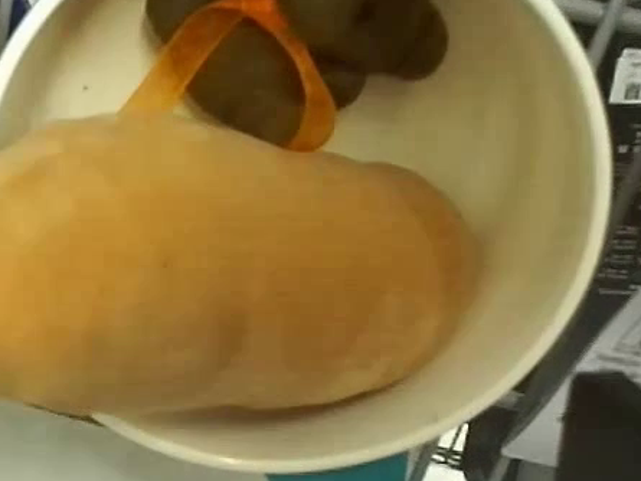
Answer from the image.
The range from the camera to the surface at column 608, row 414 is 15.8 cm.
Along the optical axis, the surface at column 90, row 425 is offset behind the surface at column 66, row 257 by 11.6 cm.
Going straight from the surface at column 471, row 200 to the surface at column 608, row 414 covers 10.0 cm.
